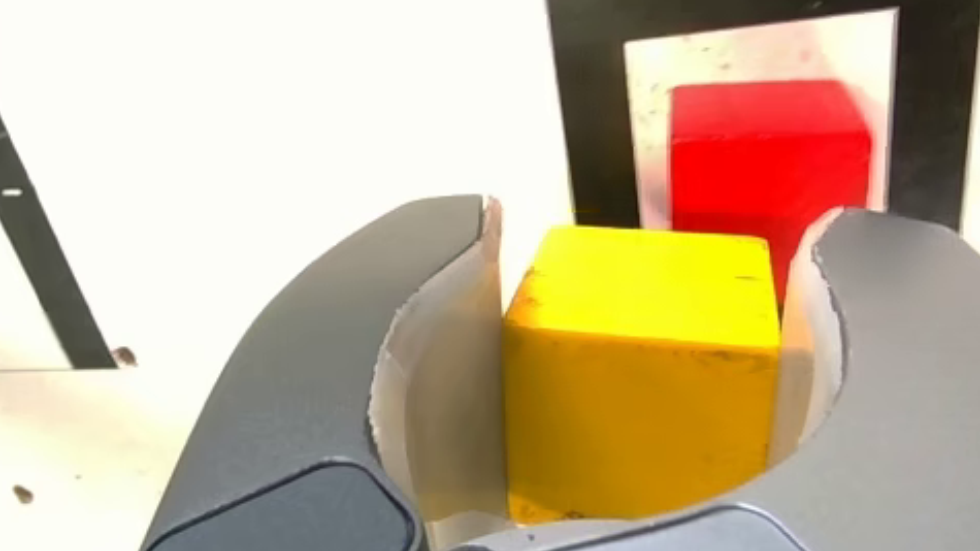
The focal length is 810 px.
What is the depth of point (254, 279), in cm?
25.5
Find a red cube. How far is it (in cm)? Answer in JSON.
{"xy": [770, 155], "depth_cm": 16.2}
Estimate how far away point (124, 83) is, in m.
0.231
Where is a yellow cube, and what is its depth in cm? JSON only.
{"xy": [692, 417], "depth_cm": 11.4}
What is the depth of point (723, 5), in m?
0.189
